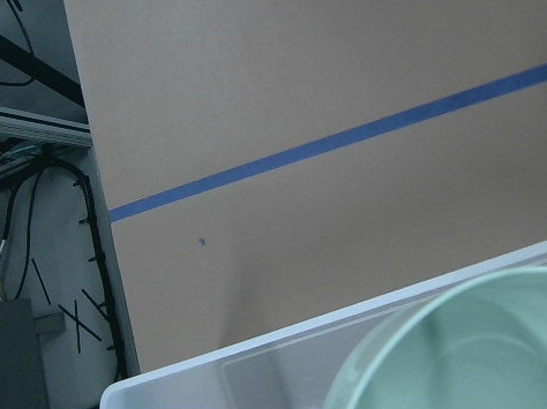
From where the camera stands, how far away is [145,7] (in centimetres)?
41.9

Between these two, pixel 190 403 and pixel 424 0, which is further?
pixel 190 403

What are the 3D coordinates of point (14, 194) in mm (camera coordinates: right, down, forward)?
(-700, -29, 1463)

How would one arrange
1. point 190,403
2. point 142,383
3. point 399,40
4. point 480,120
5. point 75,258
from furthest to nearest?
point 75,258 → point 190,403 → point 399,40 → point 480,120 → point 142,383

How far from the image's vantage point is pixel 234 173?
384 mm

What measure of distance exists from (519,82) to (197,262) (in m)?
0.244

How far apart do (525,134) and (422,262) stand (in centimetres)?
9.6

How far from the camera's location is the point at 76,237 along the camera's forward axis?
4.531ft

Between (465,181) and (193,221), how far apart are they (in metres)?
0.192

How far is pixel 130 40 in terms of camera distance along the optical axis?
425 mm

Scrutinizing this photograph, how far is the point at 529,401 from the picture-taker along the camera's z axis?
220 mm

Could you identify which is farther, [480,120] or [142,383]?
[480,120]

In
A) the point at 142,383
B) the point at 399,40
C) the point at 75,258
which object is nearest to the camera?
the point at 142,383

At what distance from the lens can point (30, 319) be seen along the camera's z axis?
1299mm

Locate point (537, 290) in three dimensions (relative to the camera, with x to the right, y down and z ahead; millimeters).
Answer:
(100, 33, 204)

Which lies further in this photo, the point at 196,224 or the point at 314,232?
the point at 196,224

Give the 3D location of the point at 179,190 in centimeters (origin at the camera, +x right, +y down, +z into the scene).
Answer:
(-7.0, -1.0, 40.2)

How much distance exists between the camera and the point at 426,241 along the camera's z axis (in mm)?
329

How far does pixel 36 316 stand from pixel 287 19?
1.298 metres

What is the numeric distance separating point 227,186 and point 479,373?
0.715 ft

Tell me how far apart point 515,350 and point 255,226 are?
19.7cm

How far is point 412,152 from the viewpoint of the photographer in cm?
33.3

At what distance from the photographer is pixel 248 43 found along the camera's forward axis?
0.381m
